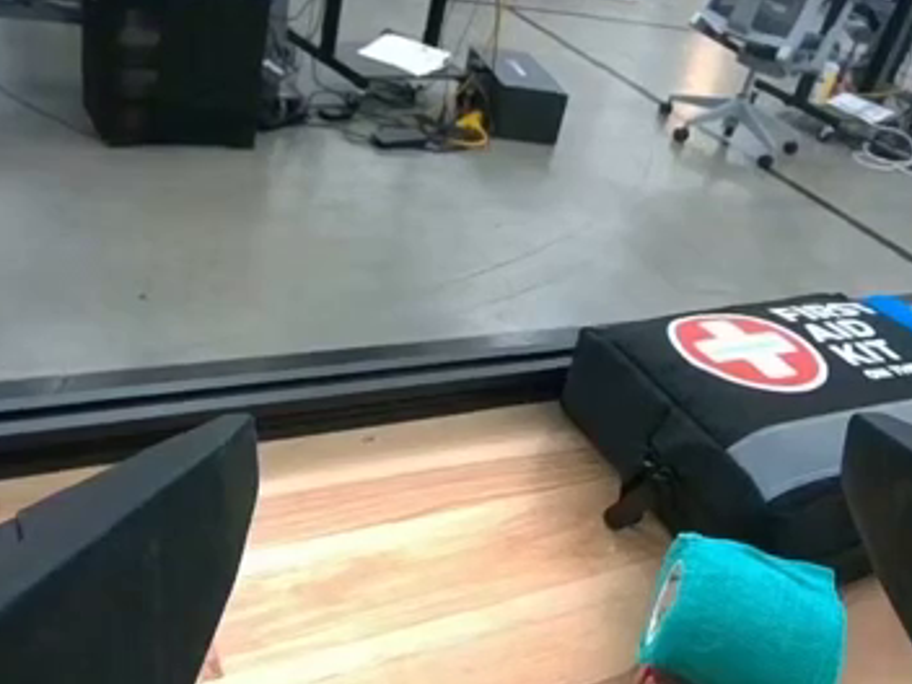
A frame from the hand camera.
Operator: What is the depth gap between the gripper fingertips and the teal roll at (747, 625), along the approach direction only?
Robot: 10.6 centimeters
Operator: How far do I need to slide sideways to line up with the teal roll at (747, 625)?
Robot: 6.9 centimeters right
